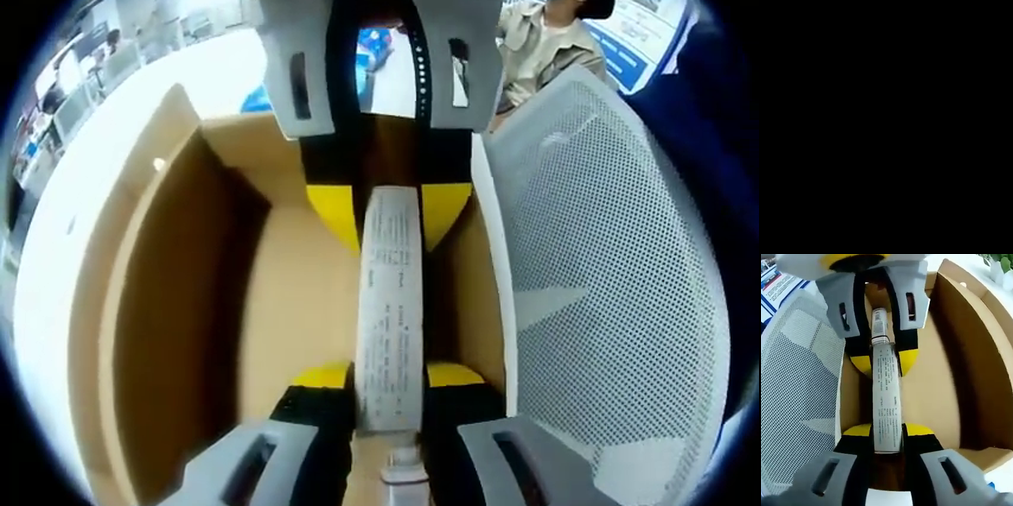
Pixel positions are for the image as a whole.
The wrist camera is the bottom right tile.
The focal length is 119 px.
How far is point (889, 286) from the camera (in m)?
0.080
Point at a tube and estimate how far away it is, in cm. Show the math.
Position in the image: (887, 402)
Edge pixels: (872, 381), (899, 380)
Size in the image = √((899 - 872)² + (381 - 380)²) = 27 px
Real size ≈ 2.8 cm
Depth = focal length × real size / size in the image = 119 × 2.8 / 27 = 12.3 cm
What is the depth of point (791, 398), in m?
0.155
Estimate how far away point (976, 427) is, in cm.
11.2
